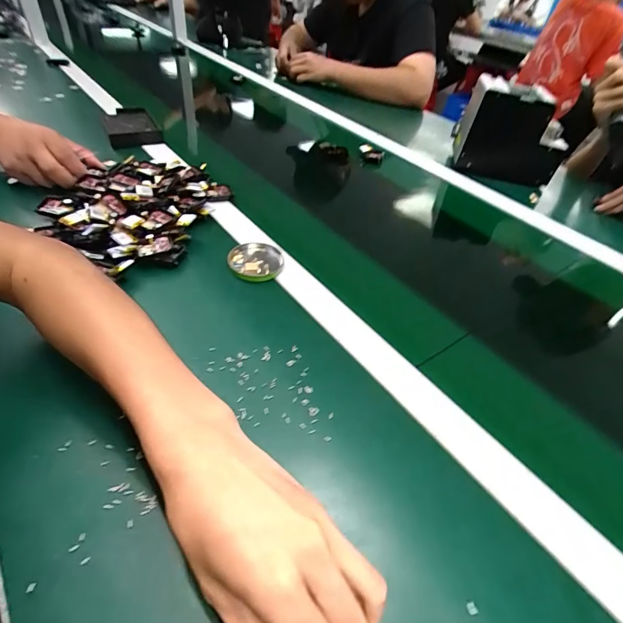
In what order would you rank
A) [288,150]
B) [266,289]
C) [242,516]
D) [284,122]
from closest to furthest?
[242,516]
[266,289]
[284,122]
[288,150]

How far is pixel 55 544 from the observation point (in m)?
0.240

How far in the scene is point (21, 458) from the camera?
0.277 m

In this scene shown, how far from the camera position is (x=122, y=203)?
471 millimetres

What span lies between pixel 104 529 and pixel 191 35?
136.3 cm

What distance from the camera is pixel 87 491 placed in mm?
265

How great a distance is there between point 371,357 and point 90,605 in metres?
0.279

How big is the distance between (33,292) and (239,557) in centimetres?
23.5

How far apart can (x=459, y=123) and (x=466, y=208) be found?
7.36 inches

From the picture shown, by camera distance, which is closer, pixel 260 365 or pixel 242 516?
pixel 242 516

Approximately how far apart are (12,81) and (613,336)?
4.761 ft

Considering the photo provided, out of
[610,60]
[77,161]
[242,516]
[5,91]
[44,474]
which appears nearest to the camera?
[242,516]

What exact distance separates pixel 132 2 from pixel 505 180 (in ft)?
5.569

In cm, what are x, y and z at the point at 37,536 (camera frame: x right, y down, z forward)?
(-17.8, 14.6, 24.4)

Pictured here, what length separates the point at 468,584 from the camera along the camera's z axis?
9.87 inches

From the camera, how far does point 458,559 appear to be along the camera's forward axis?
0.259 meters

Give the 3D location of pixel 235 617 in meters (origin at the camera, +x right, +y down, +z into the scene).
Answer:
(-0.038, 0.154, 0.189)

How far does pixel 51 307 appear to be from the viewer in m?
0.269

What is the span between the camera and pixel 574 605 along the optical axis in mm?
240

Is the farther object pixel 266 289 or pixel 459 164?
pixel 459 164

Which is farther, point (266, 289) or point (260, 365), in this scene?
point (266, 289)

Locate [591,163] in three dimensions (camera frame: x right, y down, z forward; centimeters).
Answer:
(60.6, -32.1, 81.3)

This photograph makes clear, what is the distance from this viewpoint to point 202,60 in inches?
41.23
